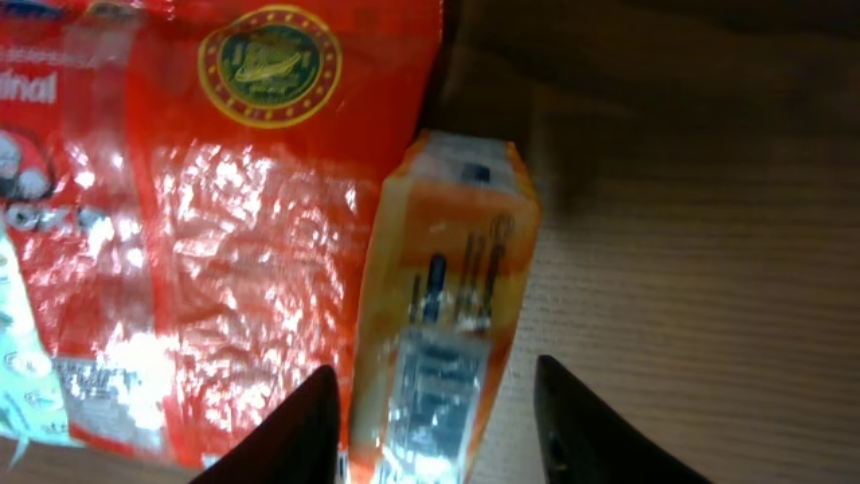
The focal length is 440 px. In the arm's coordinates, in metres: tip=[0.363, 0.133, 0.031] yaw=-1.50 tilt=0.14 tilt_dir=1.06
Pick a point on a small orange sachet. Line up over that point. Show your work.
Small orange sachet: pixel (449, 309)
Spot straight below the gripper: (425, 400)
Error right in the picture: about 0.006 m
Error up in the picture: about 0.030 m
Picture right, in the arm's axes = (cos(yaw), sin(yaw)) = (cos(-1.50), sin(-1.50)) = (0.071, -0.997)
Picture up, in the arm's axes = (-sin(yaw), cos(yaw)) = (0.997, 0.071)
Move = error right * picture right + error up * picture up = 0.006 * (0.071, -0.997) + 0.030 * (0.997, 0.071) = (0.030, -0.004) m
New position = tip + move = (0.363, 0.133) + (0.030, -0.004) = (0.393, 0.129) m
Length of the move = sqrt(0.030^2 + (-0.004)^2) = 0.030 m
Lined up already (within 0.02 m)? 0.030 >= 0.02, so no
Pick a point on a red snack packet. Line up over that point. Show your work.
Red snack packet: pixel (229, 227)
Spot straight below the gripper: (425, 400)
Error right in the picture: about -0.044 m
Error up in the picture: about 0.034 m
Picture right, in the arm's axes = (cos(yaw), sin(yaw)) = (cos(-1.50), sin(-1.50)) = (0.071, -0.997)
Picture up, in the arm's axes = (-sin(yaw), cos(yaw)) = (0.997, 0.071)
Move = error right * picture right + error up * picture up = -0.044 * (0.071, -0.997) + 0.034 * (0.997, 0.071) = (0.031, 0.046) m
New position = tip + move = (0.363, 0.133) + (0.031, 0.046) = (0.394, 0.179) m
Length of the move = sqrt(0.031^2 + 0.046^2) = 0.055 m
Lined up already (within 0.02 m)? 0.055 >= 0.02, so no
